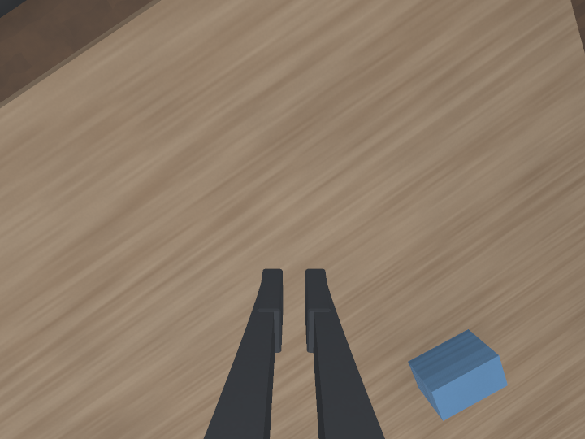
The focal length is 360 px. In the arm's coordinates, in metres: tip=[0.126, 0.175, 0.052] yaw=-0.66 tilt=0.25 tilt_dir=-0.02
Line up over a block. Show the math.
Block: pixel (458, 374)
Going straight down, the gripper lands at: (276, 249)
Error right in the picture ≈ 0.085 m
Error up in the picture ≈ -0.064 m
Picture right, in the arm's axes = (cos(yaw), sin(yaw)) = (cos(-0.66), sin(-0.66)) = (0.790, -0.613)
Picture up, in the arm's axes = (-sin(yaw), cos(yaw)) = (0.613, 0.790)
Move = error right * picture right + error up * picture up = 0.085 * (0.790, -0.613) + (-0.064) * (0.613, 0.790) = (0.028, -0.103) m
Target = tip + move = (0.126, 0.175) + (0.028, -0.103) = (0.154, 0.072) m
Length of the move = sqrt(0.028^2 + (-0.103)^2) = 0.107 m
Already lined up (within 0.02 m)? 0.107 >= 0.02, so no
